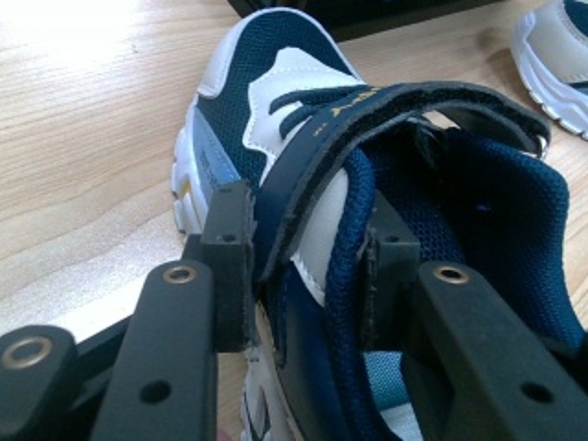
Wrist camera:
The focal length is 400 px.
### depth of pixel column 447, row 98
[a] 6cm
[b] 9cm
b

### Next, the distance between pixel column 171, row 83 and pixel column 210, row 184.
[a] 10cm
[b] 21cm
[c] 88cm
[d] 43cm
a

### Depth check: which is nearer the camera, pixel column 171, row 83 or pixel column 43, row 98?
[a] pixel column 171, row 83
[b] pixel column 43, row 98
b

